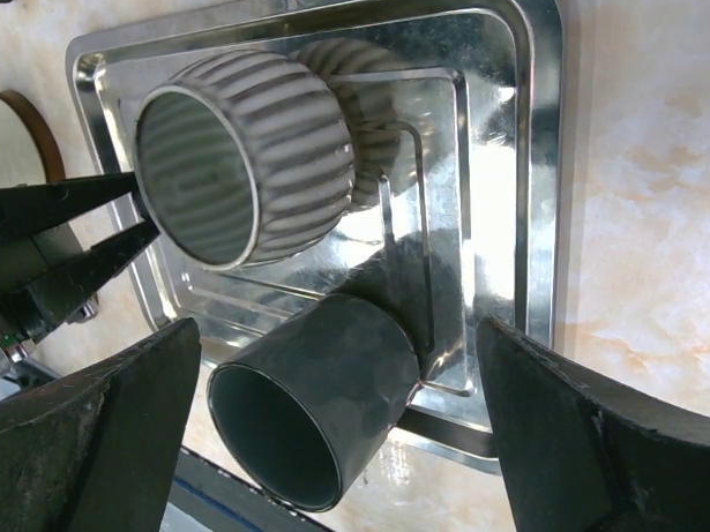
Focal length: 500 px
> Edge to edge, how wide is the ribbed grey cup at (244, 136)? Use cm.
That'd be about 10.8 cm.
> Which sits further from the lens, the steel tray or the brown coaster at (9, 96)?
the brown coaster
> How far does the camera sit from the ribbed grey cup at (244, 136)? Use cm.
That's 19.9 cm.
